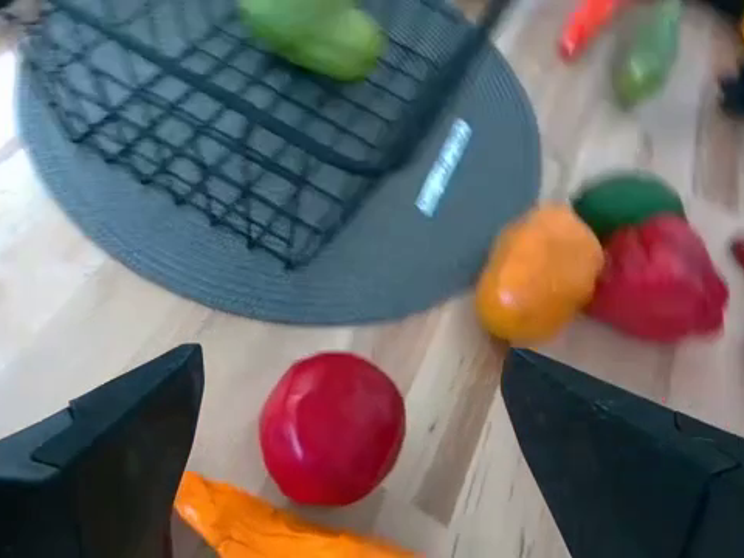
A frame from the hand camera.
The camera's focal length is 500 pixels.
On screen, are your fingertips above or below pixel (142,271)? below
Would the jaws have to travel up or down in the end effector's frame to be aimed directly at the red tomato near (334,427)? down
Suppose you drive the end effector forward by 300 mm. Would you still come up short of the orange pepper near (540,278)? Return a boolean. false
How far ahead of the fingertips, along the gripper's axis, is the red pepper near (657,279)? roughly 16 cm
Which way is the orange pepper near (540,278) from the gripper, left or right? right
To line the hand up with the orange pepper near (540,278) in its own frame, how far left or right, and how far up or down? right 10 cm / down 3 cm
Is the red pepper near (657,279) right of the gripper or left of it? right
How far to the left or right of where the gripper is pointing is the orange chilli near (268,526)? left 3 cm
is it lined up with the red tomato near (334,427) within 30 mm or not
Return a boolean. false
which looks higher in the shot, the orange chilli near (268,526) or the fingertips the fingertips
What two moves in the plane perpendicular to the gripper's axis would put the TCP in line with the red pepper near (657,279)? right 18 cm / down 4 cm
